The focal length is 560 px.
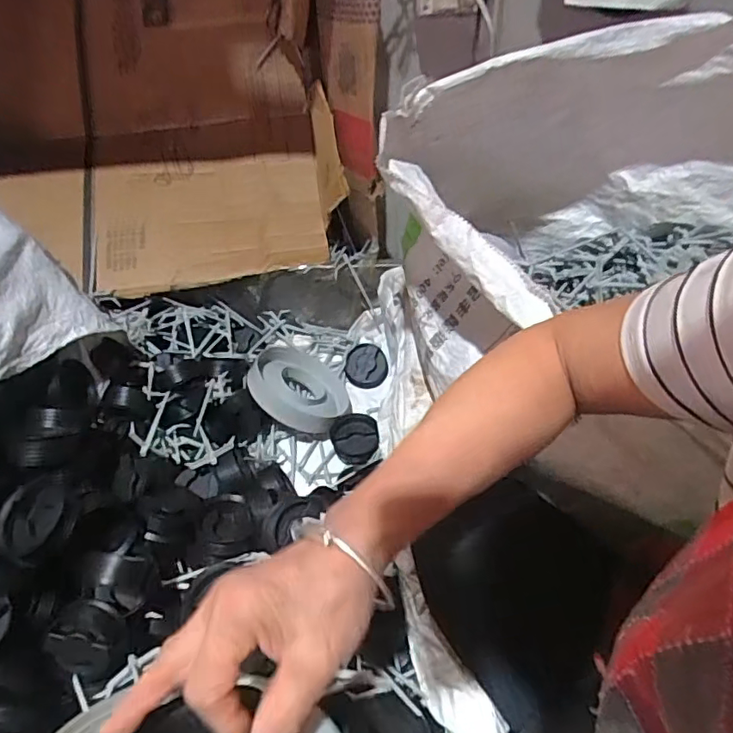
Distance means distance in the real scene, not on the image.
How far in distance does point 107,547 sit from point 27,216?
0.713m

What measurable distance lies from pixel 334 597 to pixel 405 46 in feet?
2.779

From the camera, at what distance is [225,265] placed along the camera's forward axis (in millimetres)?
963

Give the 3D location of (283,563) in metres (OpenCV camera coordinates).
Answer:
(-0.042, 0.100, 0.282)

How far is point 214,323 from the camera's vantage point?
958 millimetres

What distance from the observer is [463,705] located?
1.548 ft

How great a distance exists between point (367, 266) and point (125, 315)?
1.387ft

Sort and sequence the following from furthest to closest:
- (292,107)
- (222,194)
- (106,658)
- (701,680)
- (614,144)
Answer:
(292,107) → (222,194) → (614,144) → (106,658) → (701,680)

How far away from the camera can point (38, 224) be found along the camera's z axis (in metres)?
1.024

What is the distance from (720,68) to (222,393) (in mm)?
726

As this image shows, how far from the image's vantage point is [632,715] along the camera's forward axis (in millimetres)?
218

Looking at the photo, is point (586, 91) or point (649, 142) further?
point (649, 142)

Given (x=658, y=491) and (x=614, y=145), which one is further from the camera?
(x=614, y=145)

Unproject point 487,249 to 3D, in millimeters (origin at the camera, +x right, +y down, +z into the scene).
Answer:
(107, -104, 491)

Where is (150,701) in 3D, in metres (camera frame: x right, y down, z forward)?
(-0.105, 0.163, 0.270)

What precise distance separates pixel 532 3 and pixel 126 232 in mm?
741

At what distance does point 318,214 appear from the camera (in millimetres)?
1032

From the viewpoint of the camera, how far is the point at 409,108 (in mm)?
558

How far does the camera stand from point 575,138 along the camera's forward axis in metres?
0.673

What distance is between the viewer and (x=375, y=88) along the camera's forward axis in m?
0.871

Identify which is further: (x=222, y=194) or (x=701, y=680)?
(x=222, y=194)

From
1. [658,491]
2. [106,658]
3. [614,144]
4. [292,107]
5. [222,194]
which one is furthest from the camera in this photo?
[292,107]

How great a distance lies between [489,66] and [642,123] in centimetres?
24.3
